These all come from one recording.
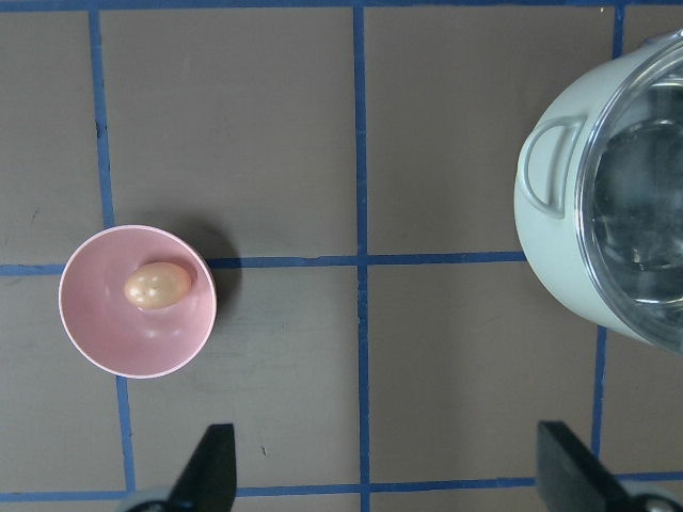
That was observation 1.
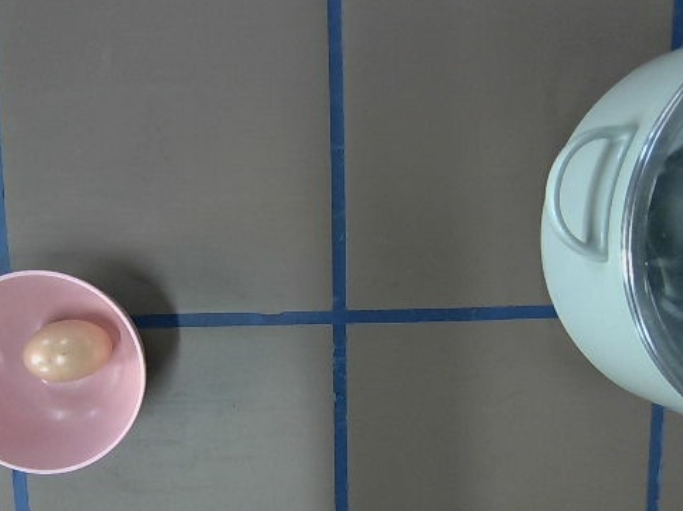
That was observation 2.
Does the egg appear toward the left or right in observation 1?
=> left
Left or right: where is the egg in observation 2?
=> left
